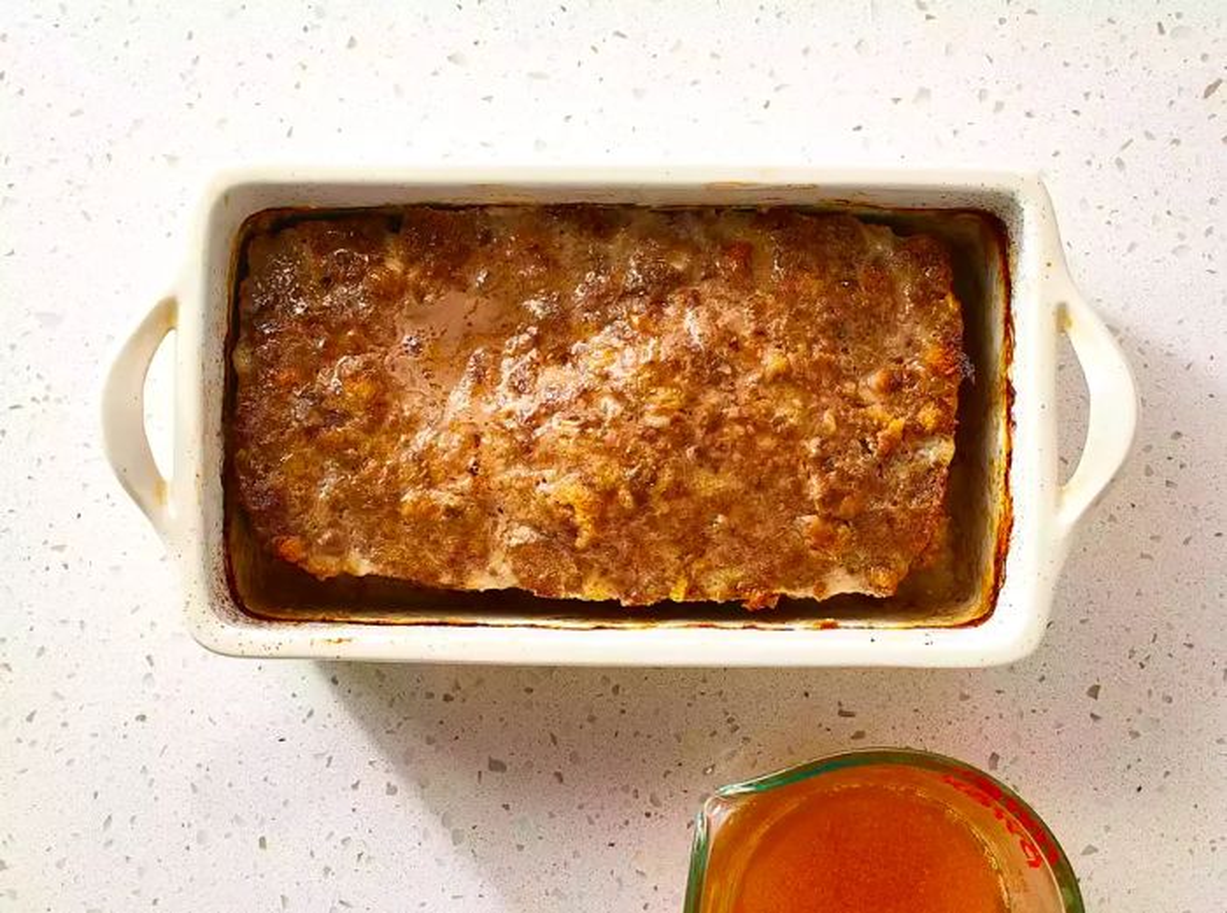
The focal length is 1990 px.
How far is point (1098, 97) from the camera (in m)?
0.647
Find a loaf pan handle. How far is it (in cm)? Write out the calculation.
Location: (1101, 409)
Edge pixels: (1066, 538), (1089, 305)
Size in the image = √((1089 - 1066)² + (538 - 305)²) = 234 px
Physical size ≈ 6.8 cm
Depth = focal length · physical size / size in the image = 1990 · 6.8 / 234 = 57.8 cm
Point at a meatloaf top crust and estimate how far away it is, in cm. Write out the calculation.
Location: (598, 402)
Edge pixels: (235, 391), (950, 407)
Size in the image = √((950 - 235)² + (407 - 391)²) = 715 px
Physical size ≈ 21.4 cm
Depth = focal length · physical size / size in the image = 1990 · 21.4 / 715 = 59.6 cm
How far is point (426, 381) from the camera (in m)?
0.598
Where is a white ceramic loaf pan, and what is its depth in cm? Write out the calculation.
Location: (665, 638)
Edge pixels: (111, 456), (1134, 421)
Size in the image = √((1134 - 111)² + (456 - 421)²) = 1024 px
Physical size ≈ 29.7 cm
Depth = focal length · physical size / size in the image = 1990 · 29.7 / 1024 = 57.7 cm
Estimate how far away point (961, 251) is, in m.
0.609
